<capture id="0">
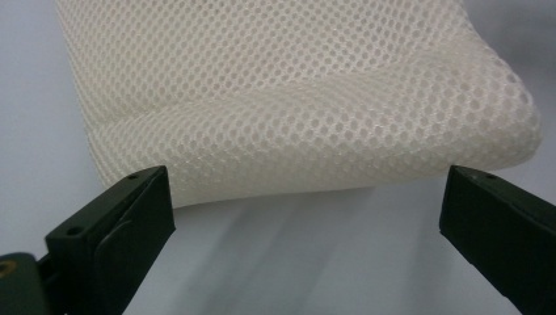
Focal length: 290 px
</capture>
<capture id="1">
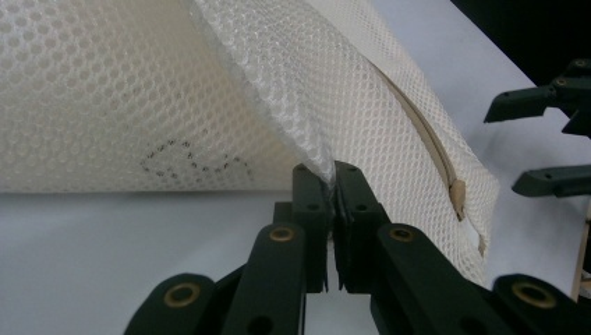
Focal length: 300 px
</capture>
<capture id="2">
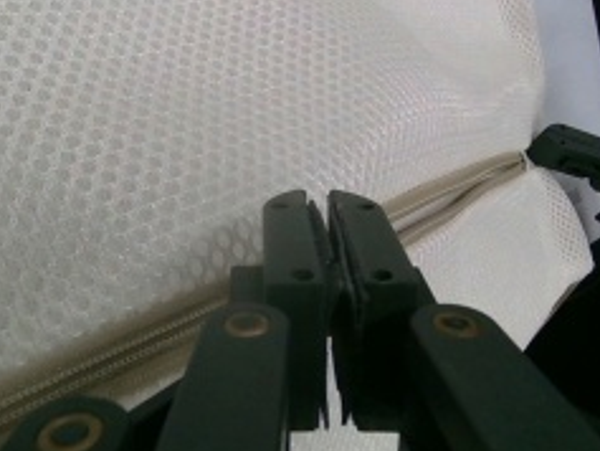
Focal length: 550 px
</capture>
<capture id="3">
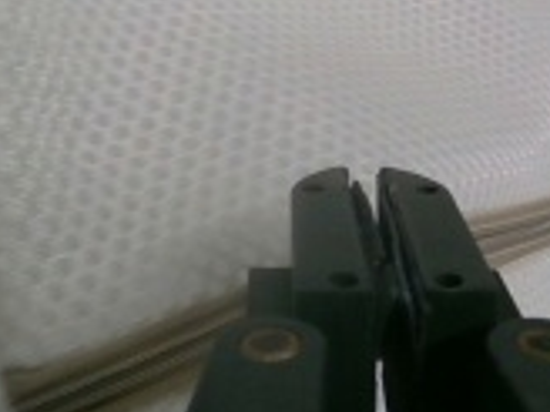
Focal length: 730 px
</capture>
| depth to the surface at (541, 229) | 24 centimeters |
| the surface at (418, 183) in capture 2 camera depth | 23 centimeters |
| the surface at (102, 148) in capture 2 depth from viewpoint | 13 centimeters |
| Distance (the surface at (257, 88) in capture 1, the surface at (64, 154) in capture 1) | 7 centimeters |
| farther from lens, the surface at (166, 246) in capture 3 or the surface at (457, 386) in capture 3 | The surface at (166, 246) in capture 3 |
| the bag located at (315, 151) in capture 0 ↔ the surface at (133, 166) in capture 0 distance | 7 centimeters |
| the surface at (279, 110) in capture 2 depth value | 18 centimeters |
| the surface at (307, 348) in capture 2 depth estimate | 8 centimeters |
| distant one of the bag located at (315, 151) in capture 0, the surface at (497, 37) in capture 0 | The surface at (497, 37) in capture 0 |
